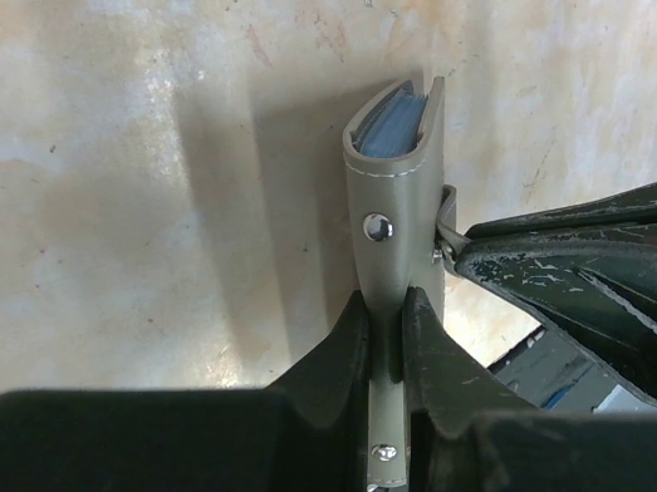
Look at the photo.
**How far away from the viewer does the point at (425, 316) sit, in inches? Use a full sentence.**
Relative to the camera, the point at (425, 316) sits at a depth of 4.7in.

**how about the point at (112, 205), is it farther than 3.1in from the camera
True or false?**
True.

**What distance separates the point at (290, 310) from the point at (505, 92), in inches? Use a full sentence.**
The 3D distance between the point at (290, 310) and the point at (505, 92) comes to 4.8in.

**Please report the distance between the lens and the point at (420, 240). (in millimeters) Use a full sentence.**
The estimated depth of the point at (420, 240) from the camera is 127mm.

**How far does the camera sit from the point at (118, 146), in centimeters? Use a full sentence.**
The point at (118, 146) has a depth from the camera of 12.5cm.

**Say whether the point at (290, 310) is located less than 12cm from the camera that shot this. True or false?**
False.

